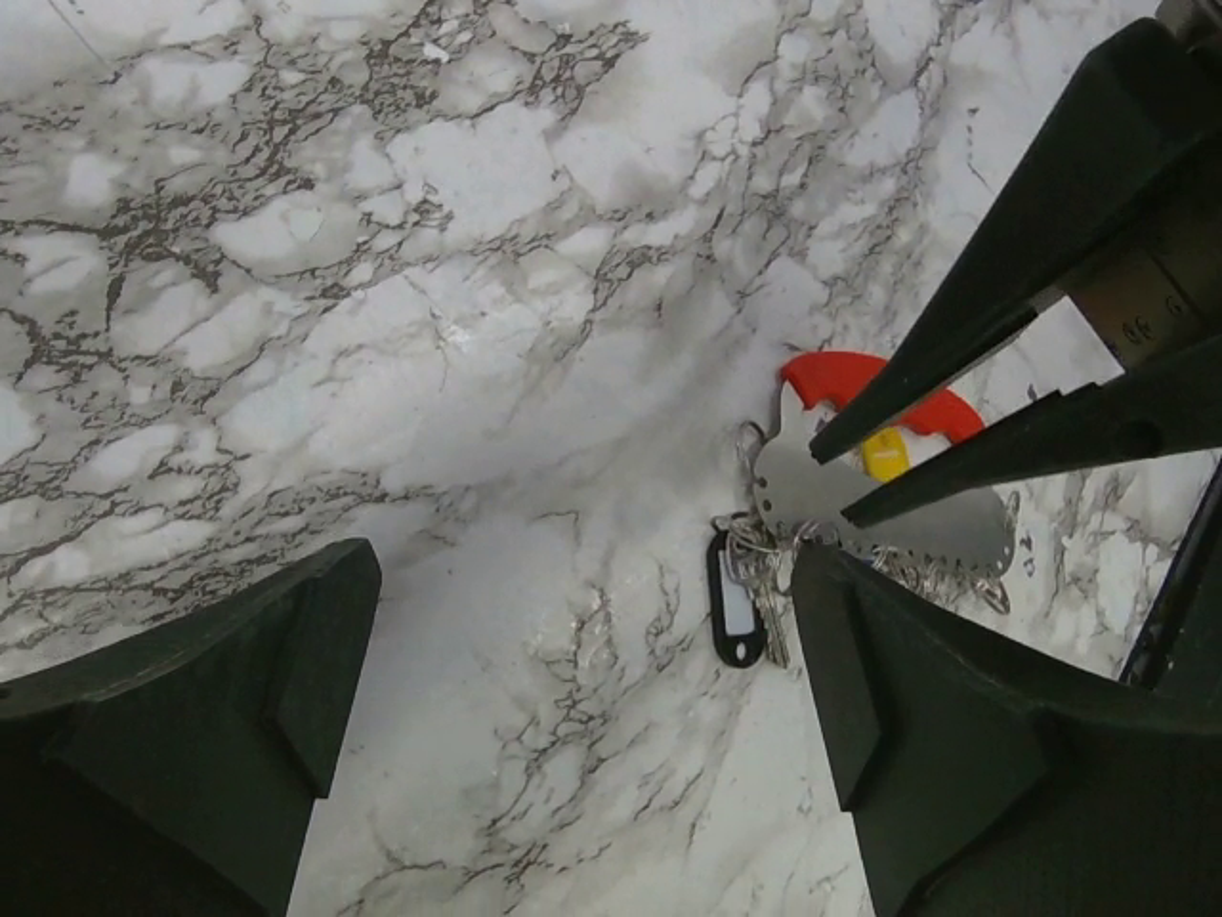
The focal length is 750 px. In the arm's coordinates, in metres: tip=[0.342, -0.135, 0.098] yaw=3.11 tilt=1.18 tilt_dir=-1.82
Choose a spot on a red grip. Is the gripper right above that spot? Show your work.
Red grip: at (833, 377)
Going straight down, the gripper lands at: (461, 594)
Gap right in the image ≈ 0.146 m
Gap up in the image ≈ 0.092 m
Image right, in the arm's axes = (cos(yaw), sin(yaw)) = (cos(3.11), sin(3.11)) = (-1.000, 0.032)
Image up, in the arm's axes = (-sin(yaw), cos(yaw)) = (-0.032, -1.000)
Move = gap right × image right + gap up × image up = 0.146 × (-1.000, 0.032) + 0.092 × (-0.032, -1.000) = (-0.149, -0.087) m
Goal = tip + move = (0.342, -0.135) + (-0.149, -0.087) = (0.193, -0.222) m
Length of the move = √((-0.149)² + (-0.087)²) = 0.173 m
Lined up (within 0.02 m)? 0.173 ≥ 0.02, so no
